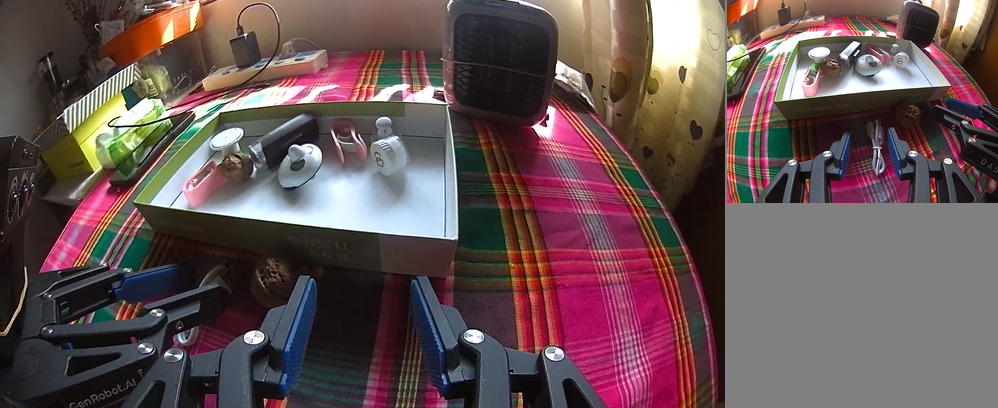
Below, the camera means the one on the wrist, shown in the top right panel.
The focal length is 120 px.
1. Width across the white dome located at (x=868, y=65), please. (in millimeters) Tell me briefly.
The white dome located at (x=868, y=65) is approximately 39 mm in width.
